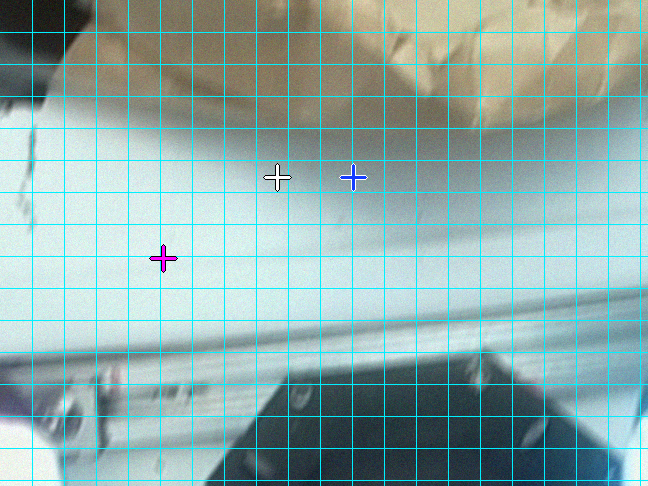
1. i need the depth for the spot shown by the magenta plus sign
28.5 cm.
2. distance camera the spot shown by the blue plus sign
28.3 cm.
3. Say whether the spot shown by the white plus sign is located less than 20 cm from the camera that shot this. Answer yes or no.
No.
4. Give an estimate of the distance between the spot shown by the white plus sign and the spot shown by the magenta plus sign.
5.0 cm.
